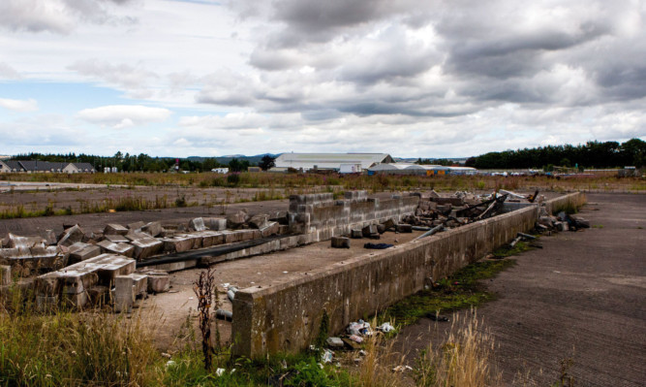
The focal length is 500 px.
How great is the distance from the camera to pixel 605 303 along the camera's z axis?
7758 millimetres

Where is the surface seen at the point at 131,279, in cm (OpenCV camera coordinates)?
(-240, 108, 626)

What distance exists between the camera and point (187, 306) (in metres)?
6.87

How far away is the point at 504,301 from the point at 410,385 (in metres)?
3.88

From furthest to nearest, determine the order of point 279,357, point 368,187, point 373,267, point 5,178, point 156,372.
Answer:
point 5,178
point 368,187
point 373,267
point 279,357
point 156,372

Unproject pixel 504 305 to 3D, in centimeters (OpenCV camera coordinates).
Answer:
(275, 169, 760)

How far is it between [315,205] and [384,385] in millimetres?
10647

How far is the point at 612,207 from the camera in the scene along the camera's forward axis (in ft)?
92.8

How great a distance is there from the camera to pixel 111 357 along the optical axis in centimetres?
387

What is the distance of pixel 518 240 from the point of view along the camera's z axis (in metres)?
14.5

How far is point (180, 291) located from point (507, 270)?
6.62 m

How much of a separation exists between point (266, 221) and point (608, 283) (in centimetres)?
790

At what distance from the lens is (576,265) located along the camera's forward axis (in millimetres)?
11039

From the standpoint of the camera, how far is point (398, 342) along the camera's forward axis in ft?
19.0

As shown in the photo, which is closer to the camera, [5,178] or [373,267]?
[373,267]

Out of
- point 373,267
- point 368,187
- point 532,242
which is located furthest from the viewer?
point 368,187

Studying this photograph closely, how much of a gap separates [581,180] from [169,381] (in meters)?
65.2

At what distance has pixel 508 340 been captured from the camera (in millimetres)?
5957

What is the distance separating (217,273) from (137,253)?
1543 mm

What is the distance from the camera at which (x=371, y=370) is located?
4047 millimetres

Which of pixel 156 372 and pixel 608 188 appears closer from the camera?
pixel 156 372

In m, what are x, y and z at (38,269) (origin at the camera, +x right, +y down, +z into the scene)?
(-4.39, 1.16, 7.72)

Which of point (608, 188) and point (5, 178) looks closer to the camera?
point (608, 188)
